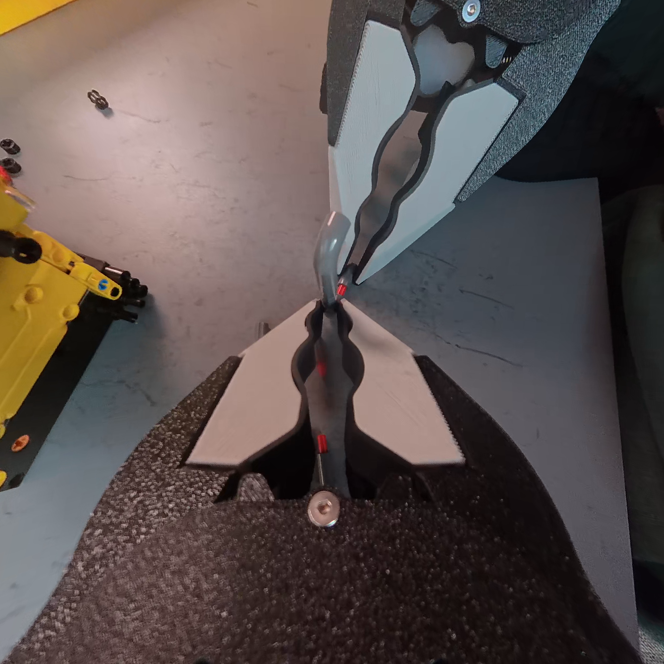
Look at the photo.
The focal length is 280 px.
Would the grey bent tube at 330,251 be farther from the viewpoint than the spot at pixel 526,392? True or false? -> false
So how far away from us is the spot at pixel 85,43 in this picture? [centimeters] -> 19.2 centimeters
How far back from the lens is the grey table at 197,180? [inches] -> 7.0 inches
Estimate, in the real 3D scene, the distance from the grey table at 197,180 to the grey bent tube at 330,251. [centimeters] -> 14.2 centimeters
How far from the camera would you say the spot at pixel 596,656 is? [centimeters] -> 3.7 centimeters
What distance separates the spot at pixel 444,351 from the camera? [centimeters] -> 16.7 centimeters
